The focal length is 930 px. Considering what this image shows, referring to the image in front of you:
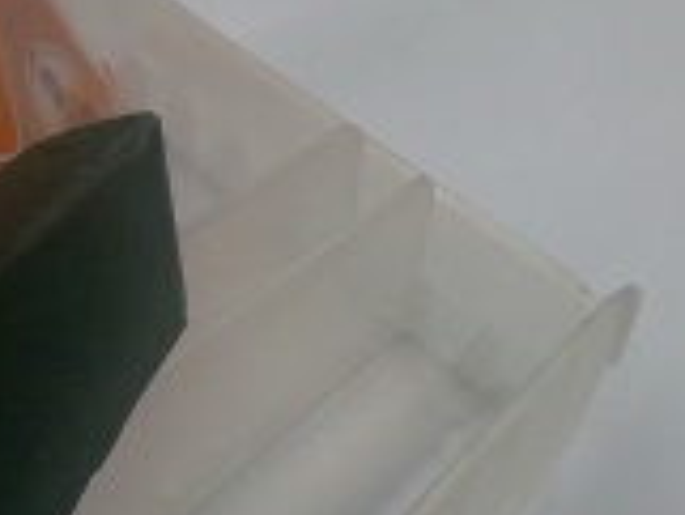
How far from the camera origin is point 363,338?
0.244 meters

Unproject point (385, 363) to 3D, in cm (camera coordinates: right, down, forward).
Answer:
(1.3, 2.9, 25.7)

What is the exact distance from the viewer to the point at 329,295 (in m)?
0.217

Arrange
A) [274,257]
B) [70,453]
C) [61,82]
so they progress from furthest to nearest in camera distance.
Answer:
[61,82] → [274,257] → [70,453]

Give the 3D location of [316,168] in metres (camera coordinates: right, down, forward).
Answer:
(-0.005, -0.021, 0.223)

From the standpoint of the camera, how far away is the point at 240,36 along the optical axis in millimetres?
346

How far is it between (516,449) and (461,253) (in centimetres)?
6.7

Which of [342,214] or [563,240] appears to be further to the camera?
[563,240]

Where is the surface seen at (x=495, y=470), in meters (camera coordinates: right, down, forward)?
(0.028, 0.038, 0.166)

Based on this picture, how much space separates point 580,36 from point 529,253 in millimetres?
162

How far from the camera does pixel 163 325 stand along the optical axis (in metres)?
0.097

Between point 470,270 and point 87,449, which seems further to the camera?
point 470,270

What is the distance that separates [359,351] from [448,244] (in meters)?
0.040

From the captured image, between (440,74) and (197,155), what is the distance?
9.1 centimetres

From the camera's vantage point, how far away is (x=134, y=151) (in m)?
0.092

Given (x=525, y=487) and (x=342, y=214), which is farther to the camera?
(x=342, y=214)

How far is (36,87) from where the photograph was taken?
253 millimetres

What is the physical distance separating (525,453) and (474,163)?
140 mm

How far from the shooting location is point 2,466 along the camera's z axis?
2.89 inches

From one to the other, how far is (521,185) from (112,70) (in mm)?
140

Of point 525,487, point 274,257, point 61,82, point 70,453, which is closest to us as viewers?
point 70,453

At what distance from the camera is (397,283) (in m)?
0.238

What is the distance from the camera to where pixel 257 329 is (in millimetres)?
203
